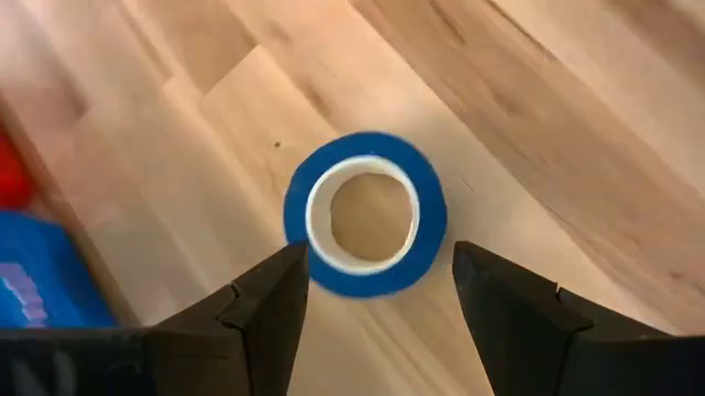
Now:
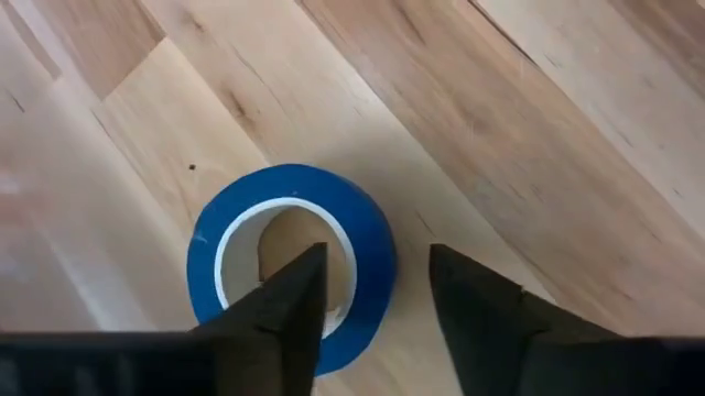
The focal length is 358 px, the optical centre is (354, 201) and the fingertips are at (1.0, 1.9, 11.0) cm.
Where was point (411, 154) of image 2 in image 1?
[455, 129]
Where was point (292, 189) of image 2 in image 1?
[370, 149]
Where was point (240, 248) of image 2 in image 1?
[323, 201]
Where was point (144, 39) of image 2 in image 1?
[241, 45]
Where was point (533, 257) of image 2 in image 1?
[555, 208]
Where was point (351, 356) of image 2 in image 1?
[405, 284]
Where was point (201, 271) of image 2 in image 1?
[294, 216]
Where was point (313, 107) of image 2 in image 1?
[376, 94]
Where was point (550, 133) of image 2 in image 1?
[570, 113]
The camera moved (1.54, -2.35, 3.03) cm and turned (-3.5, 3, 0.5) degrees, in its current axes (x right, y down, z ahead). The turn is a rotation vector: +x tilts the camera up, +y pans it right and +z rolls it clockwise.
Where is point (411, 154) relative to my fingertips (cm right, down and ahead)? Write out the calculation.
In image 1: (455, 129)
Lens distortion: small
With the camera's turn undone = (455, 129) rotated by (3.5, -3, -0.5) degrees = (436, 106)
Disparity in y = 106 - 154 = -48 px
Pixels from centre = 106 - 201 = -95 px
Depth = (focal length × move down - pixels from centre × move ahead) / disparity = (358 × (-2.35) - (-95) × 3.03) / (-48) = (-841.3 - (-287.85)) / (-48) = -553.45 / (-48) = 11.5 cm
Right of the camera = (x - centre x) × depth / focal length = (411 - 354) × 11.5 / 358 = 1.8 cm
Down from the camera = (y - centre y) × depth / focal length = (154 - 201) × 11.5 / 358 = -1.5 cm
Offset = (right, down, depth) - fingertips = (1.8, -1.5, 11.5) - (1.0, 1.9, 11.0) = (0.8, -3.4, 0.5) cm
Between the fingers? no
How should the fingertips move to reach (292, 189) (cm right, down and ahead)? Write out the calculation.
In image 1: (370, 149)
Lens distortion: small
With the camera's turn undone = (370, 149) rotated by (3.5, -3, -0.5) degrees = (351, 126)
Disparity in y = 126 - 189 = -63 px
Pixels from centre = 126 - 201 = -75 px
Depth = (focal length × move down - pixels from centre × move ahead) / disparity = (358 × (-2.35) - (-75) × 3.03) / (-63) = (-841.3 - (-227.25)) / (-63) = -614.05 / (-63) = 9.7 cm
Right of the camera = (x - centre x) × depth / focal length = (292 - 354) × 9.7 / 358 = -1.7 cm
Down from the camera = (y - centre y) × depth / focal length = (189 - 201) × 9.7 / 358 = -0.3 cm
Offset = (right, down, depth) - fingertips = (-1.7, -0.3, 9.7) - (1.0, 1.9, 11.0) = (-2.7, -2.2, -1.3) cm
Between the fingers? no
